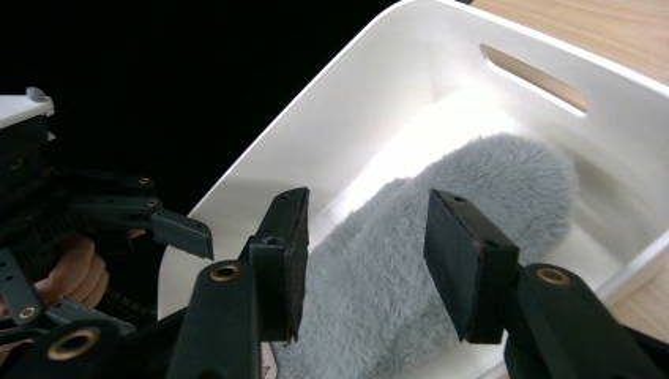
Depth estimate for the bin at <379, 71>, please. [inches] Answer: about 9.8 in
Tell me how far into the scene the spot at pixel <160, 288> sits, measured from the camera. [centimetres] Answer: about 25.1 cm
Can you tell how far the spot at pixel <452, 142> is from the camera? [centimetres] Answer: about 26.6 cm
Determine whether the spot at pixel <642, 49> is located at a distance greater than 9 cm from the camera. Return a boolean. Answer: true
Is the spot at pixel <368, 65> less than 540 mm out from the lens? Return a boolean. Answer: true
